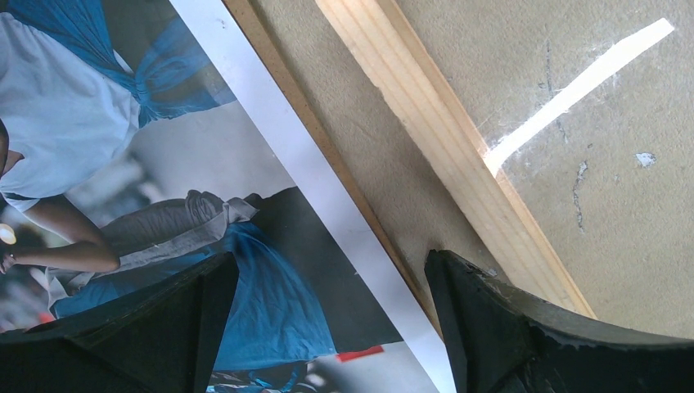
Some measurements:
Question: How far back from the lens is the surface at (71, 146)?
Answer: It's roughly 14.3cm from the lens.

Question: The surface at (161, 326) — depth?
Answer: Around 8.9cm.

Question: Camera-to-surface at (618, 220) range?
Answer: 13.7cm, roughly.

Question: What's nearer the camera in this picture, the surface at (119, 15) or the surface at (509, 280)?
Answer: The surface at (119, 15) is closer to the camera.

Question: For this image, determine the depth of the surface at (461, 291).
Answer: 11.6cm, roughly.

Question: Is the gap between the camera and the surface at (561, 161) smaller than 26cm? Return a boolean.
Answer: True

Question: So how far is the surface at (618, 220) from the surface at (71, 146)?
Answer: Straight line: 22.2cm.

